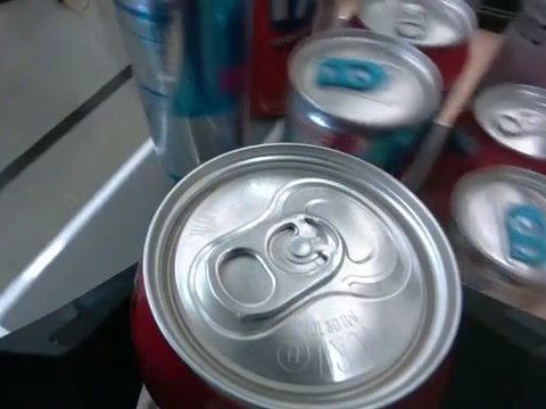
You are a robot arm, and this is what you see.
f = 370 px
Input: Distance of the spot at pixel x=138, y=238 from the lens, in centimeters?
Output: 19.7 cm
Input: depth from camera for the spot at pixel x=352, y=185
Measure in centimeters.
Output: 8.7 cm
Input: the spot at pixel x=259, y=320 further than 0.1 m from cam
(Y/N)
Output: N
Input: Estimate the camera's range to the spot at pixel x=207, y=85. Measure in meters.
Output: 0.146 m
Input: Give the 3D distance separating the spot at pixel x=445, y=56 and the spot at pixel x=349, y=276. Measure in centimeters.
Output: 13.6 cm
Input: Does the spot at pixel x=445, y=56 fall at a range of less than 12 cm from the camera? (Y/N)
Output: N
